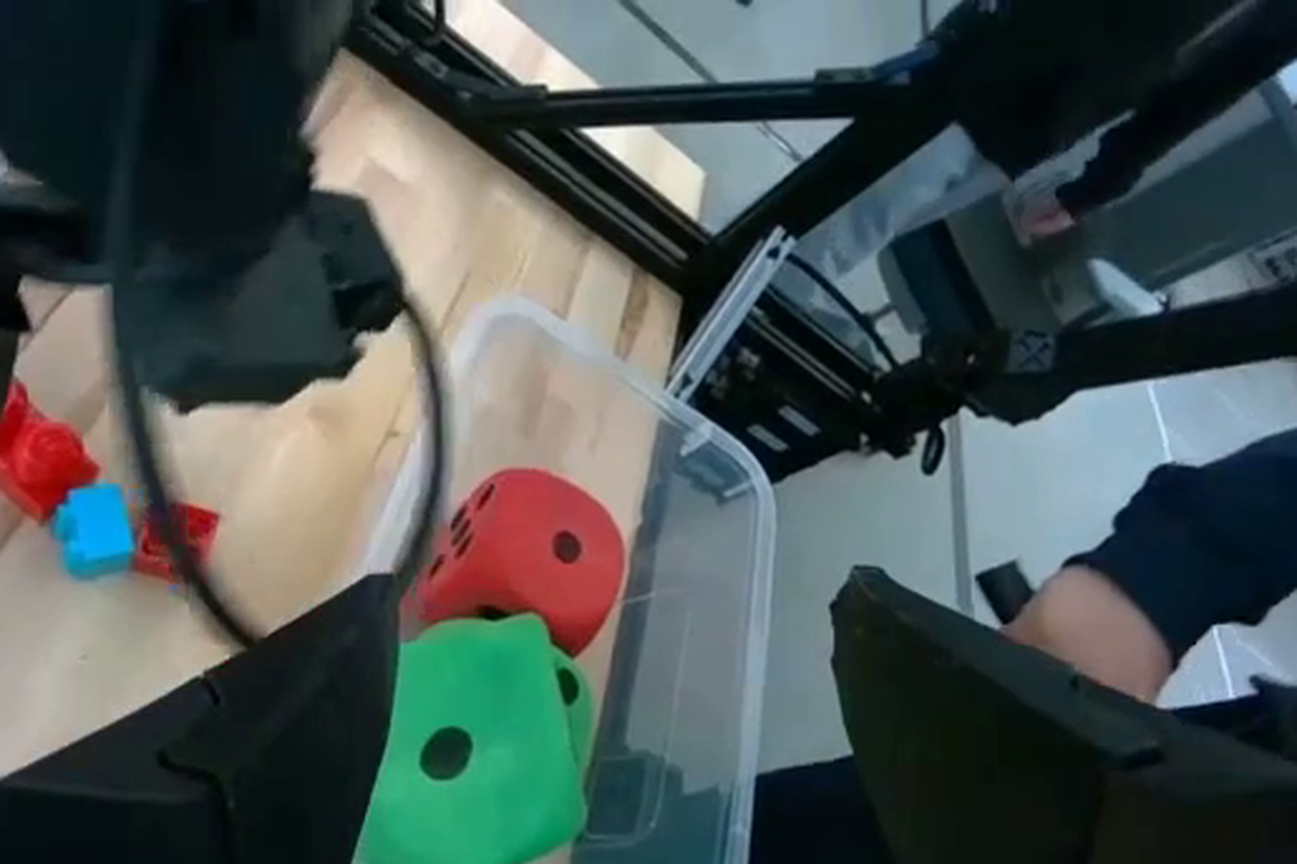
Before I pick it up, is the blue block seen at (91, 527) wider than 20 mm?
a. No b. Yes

b

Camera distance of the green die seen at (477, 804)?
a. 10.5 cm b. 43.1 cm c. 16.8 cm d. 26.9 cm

d

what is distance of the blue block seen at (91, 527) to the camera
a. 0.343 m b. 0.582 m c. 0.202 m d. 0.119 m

a

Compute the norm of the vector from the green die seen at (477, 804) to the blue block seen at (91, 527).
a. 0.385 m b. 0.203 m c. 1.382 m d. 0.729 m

b

